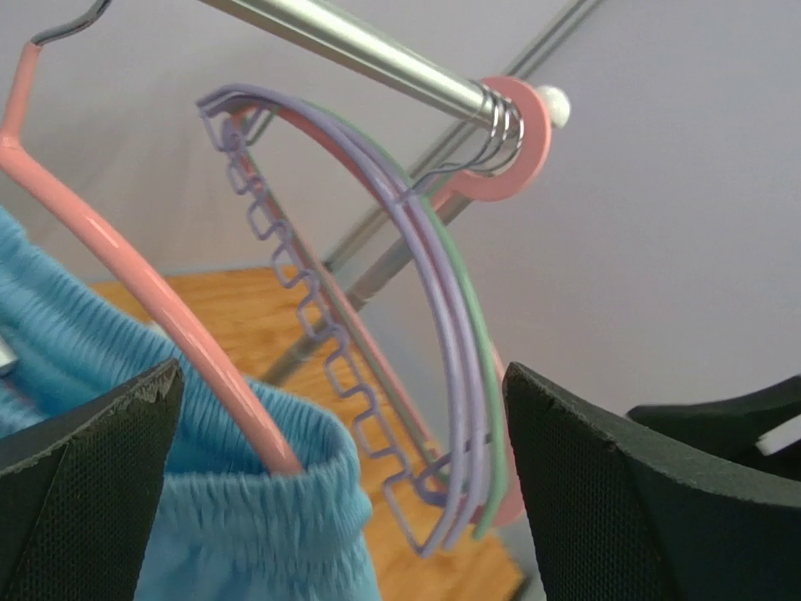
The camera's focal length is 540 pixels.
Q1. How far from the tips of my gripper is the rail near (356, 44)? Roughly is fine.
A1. 16 centimeters

